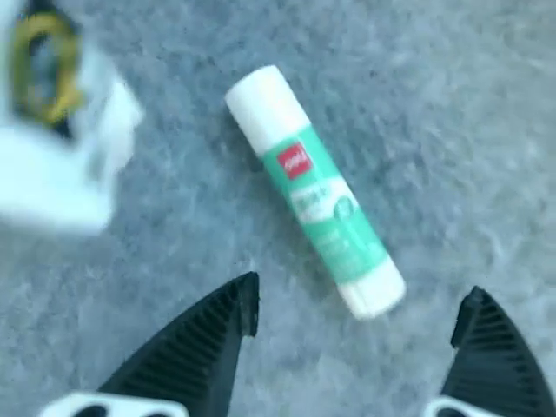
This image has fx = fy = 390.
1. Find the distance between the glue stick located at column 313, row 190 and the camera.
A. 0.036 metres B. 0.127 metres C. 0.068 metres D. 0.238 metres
B.
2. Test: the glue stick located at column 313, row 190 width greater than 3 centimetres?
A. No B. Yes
A.
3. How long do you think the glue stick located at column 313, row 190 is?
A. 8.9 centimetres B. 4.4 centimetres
A.
